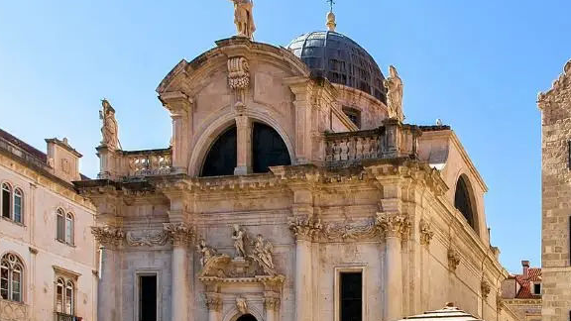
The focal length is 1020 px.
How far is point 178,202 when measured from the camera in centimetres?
3217

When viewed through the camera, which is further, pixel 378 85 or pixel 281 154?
pixel 378 85

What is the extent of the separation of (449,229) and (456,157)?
2.70 metres

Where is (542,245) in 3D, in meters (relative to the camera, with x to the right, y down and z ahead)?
(6.82, 2.26, 26.69)

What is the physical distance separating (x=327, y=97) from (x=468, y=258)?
9.55m

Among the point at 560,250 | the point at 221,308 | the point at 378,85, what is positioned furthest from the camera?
the point at 378,85

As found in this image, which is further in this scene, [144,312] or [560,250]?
[144,312]

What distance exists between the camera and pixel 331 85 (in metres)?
32.2

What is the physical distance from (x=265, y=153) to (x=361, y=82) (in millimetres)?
11325

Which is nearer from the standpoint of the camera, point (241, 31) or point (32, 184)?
point (241, 31)

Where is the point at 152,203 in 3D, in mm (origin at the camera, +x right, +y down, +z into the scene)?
(-4155, 1355, 33172)

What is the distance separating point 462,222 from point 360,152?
20.3ft

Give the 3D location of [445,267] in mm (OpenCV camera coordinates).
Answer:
(5279, 3561, 33543)

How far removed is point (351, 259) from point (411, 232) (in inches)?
82.4

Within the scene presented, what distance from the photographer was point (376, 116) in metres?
41.4

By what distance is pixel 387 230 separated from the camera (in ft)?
96.5

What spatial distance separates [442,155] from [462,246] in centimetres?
418

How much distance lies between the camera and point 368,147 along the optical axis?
30.7 metres

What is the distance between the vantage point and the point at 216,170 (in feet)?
109

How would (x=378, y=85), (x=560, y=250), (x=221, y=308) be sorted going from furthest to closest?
1. (x=378, y=85)
2. (x=221, y=308)
3. (x=560, y=250)

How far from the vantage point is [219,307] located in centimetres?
3140

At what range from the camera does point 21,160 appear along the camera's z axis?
1815 inches

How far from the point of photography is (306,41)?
43.2 metres
